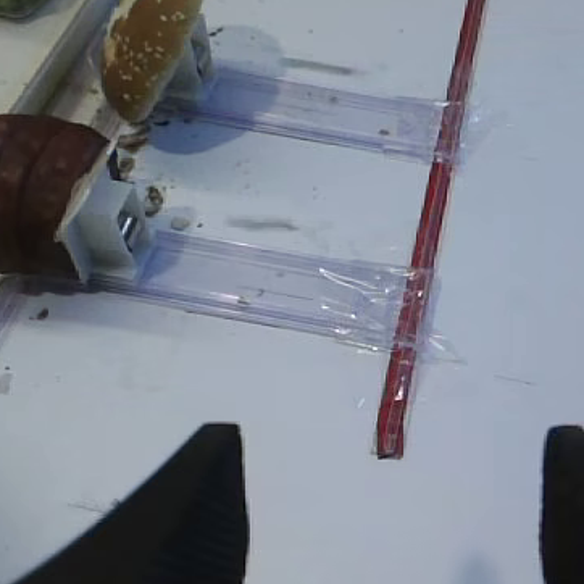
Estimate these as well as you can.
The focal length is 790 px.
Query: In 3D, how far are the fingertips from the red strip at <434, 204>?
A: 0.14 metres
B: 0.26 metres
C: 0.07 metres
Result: B: 0.26 metres
